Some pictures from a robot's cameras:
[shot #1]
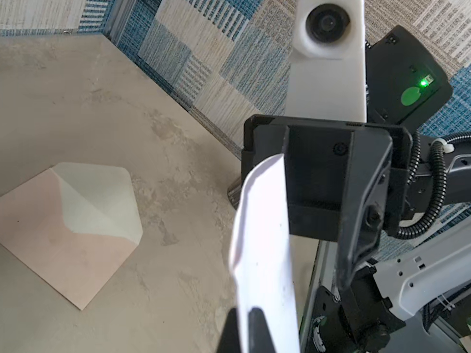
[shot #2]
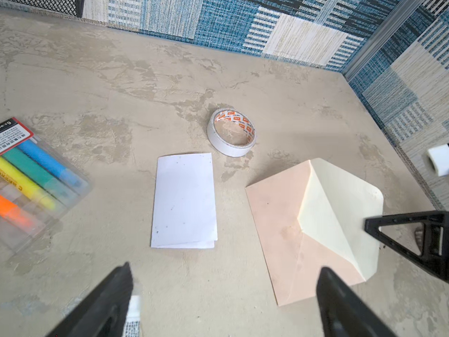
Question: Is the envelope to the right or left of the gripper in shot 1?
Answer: left

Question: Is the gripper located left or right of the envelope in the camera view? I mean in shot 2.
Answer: left

